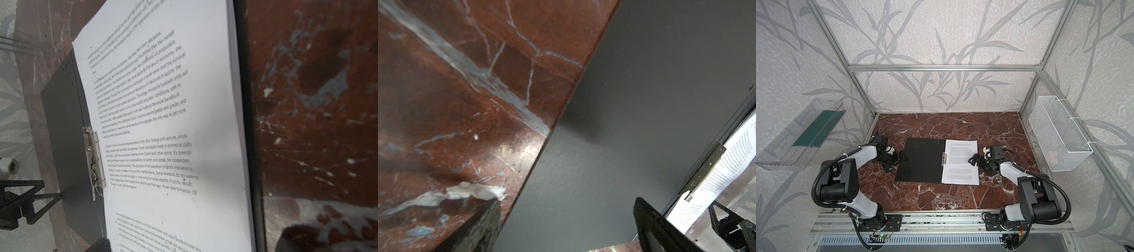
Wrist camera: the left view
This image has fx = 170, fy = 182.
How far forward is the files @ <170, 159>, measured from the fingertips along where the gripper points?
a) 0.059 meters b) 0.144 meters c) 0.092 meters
a
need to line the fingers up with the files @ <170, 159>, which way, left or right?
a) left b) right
a
